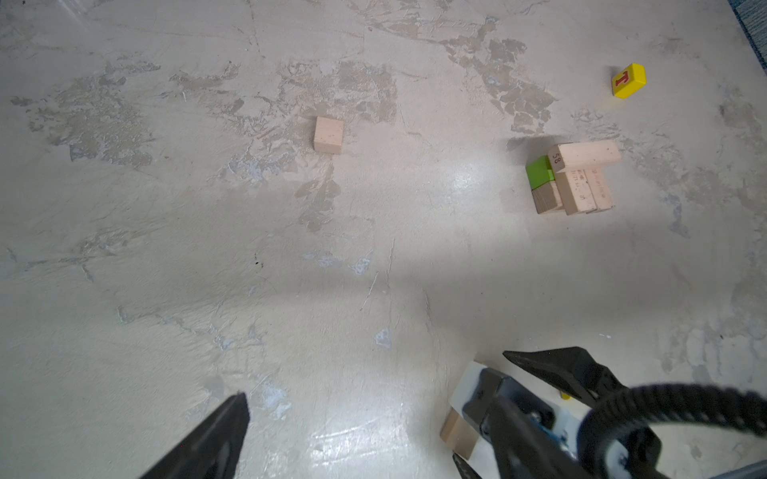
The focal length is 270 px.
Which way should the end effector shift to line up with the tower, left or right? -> That's right.
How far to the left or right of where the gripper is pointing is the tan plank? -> It comes to 8.1 cm to the right.
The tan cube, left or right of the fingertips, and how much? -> Maybe 3.8 cm to the left.
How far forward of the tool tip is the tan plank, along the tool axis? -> Approx. 7.7 cm.
